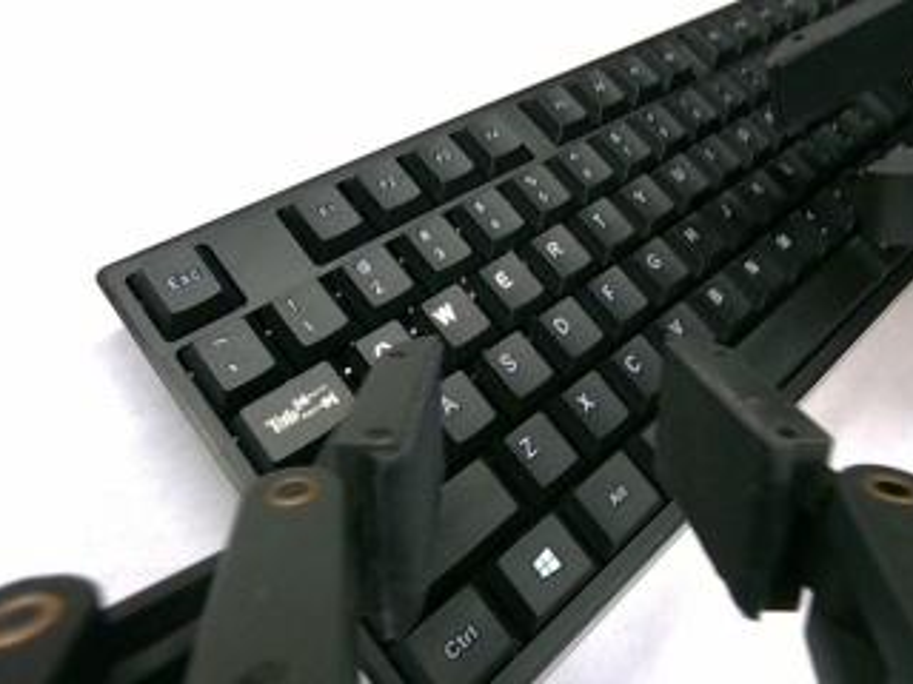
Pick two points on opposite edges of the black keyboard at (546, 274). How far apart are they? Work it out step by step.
True size ≈ 13.3 cm
Endpoints: (476, 111), (661, 543)
Size in the image = sqrt((661 - 476)^2 + (543 - 111)^2) = 470 px
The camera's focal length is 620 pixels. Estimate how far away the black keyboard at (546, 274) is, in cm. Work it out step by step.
Distance from the camera = focal length * true size / size in the image = 620 * 13.3 / 470 = 17.5 cm
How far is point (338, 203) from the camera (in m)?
0.157
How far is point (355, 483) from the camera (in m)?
0.073
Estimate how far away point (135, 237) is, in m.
0.163
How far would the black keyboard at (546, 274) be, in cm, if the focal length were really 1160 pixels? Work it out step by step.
Distance from the camera = focal length * true size / size in the image = 1160 * 13.3 / 470 = 32.8 cm
